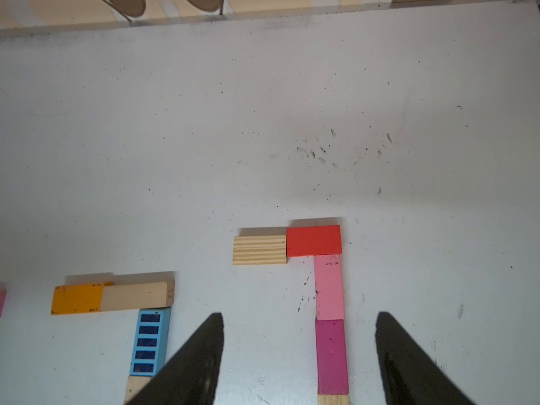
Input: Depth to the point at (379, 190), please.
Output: About 0.273 m.
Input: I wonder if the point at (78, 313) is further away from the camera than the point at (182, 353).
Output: Yes.
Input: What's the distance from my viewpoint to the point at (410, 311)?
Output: About 0.237 m.
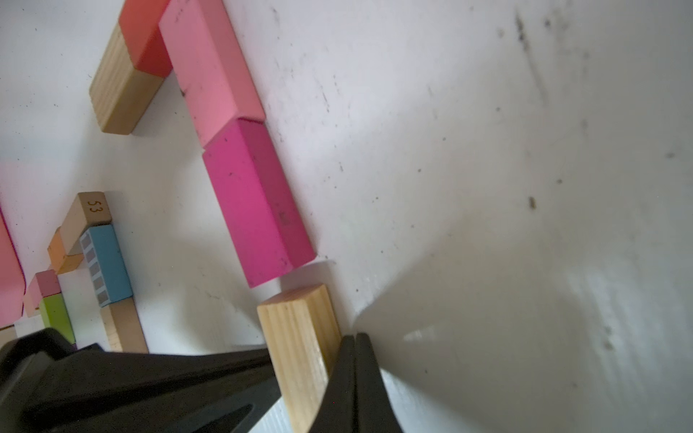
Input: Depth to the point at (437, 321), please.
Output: About 0.085 m.
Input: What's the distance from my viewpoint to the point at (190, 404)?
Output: About 0.087 m.
